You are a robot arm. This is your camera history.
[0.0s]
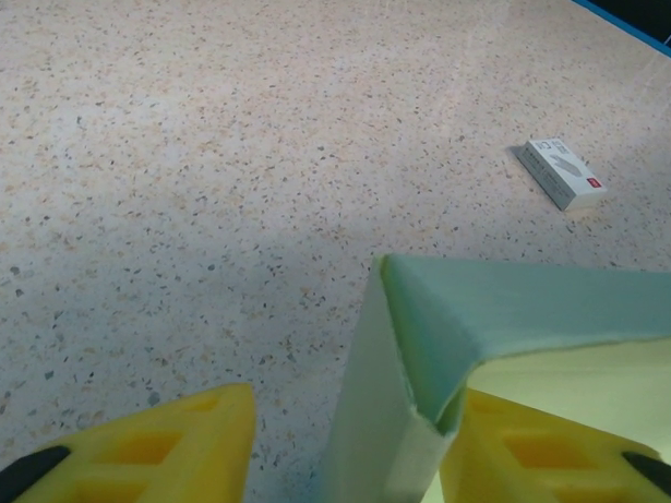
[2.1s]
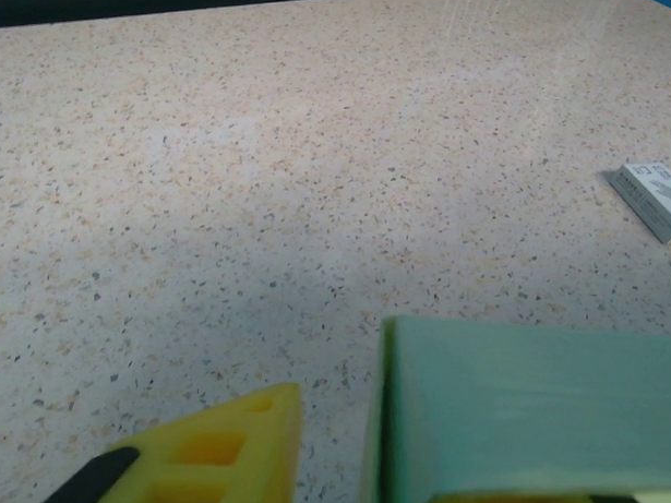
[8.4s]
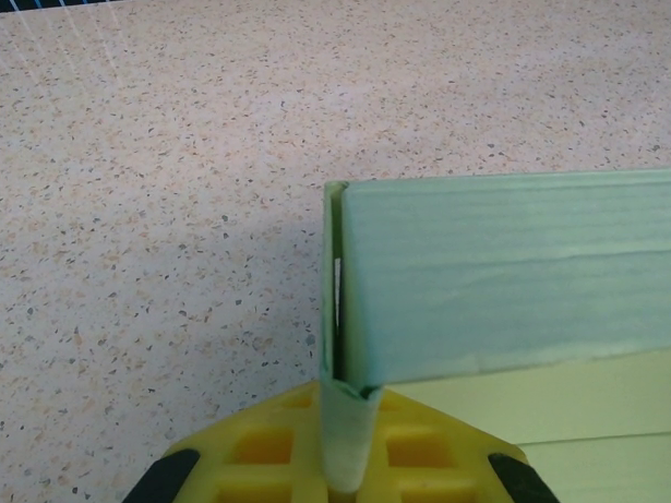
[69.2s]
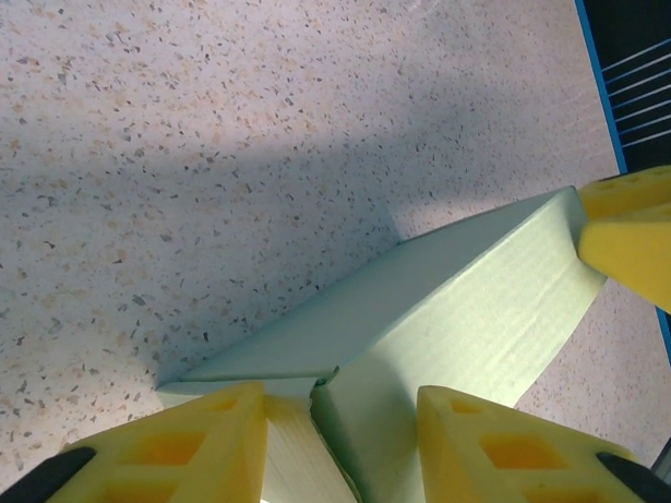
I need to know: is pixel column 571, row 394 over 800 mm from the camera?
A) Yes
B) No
B

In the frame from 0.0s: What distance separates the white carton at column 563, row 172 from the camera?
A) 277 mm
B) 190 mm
A

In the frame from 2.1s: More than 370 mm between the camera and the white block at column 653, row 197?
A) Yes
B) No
B

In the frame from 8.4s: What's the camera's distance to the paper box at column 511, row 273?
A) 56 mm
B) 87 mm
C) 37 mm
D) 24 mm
A

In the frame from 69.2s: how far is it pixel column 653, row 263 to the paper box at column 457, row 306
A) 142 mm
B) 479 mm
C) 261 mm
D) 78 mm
D

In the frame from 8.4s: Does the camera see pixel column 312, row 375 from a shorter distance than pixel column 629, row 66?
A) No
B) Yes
B

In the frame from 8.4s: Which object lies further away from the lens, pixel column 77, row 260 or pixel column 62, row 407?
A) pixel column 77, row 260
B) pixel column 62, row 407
A

